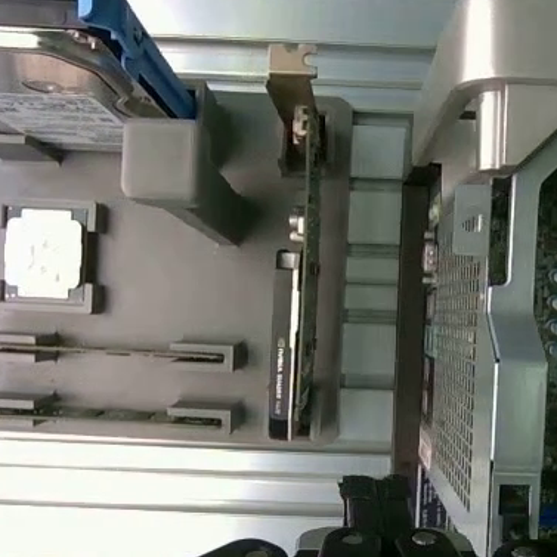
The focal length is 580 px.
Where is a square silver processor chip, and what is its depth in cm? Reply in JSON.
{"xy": [45, 237], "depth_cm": 32.7}
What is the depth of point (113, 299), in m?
0.34
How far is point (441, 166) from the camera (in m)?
0.30
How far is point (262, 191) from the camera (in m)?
0.34
